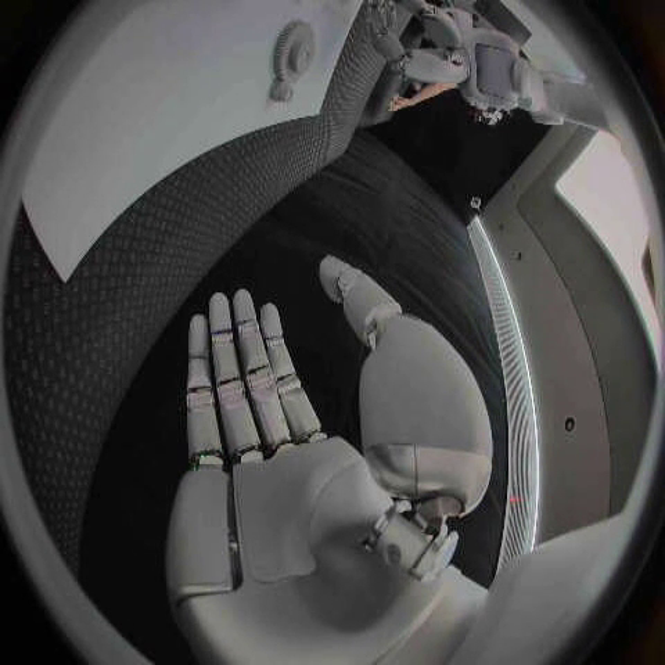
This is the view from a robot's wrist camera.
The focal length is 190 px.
the spot at pixel <168, 208> or the spot at pixel <233, 137> farther away = spot at pixel <233, 137>
straight-line distance the spot at pixel <175, 236> to the spot at pixel <168, 208> (cm) = 3
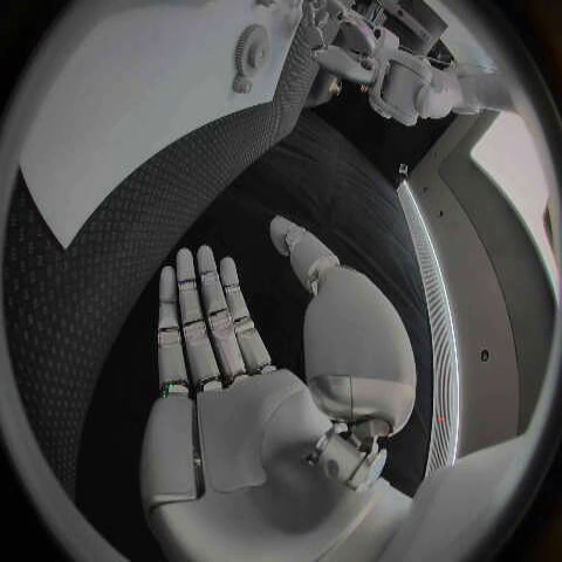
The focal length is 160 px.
the spot at pixel <132, 301> or the spot at pixel <135, 231> farther away = spot at pixel <132, 301>
straight-line distance the spot at pixel <132, 301> to the spot at pixel <135, 231> (cm) = 8
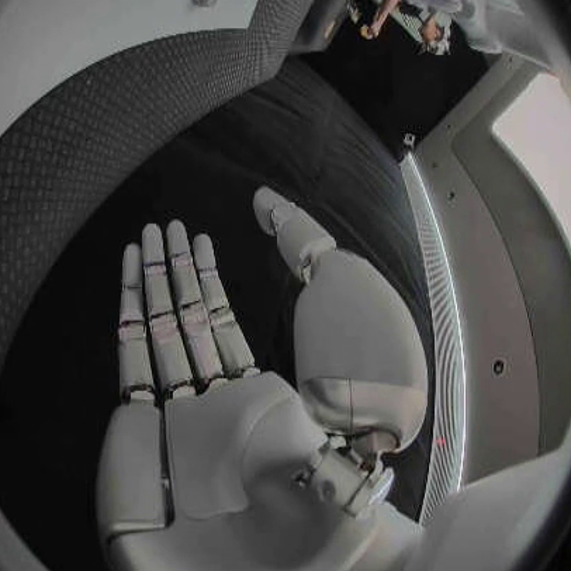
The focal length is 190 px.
the spot at pixel <168, 62> or the spot at pixel <104, 113> farther away = spot at pixel <168, 62>
straight-line distance the spot at pixel <168, 62> to the spot at pixel <120, 80> (cm) = 7
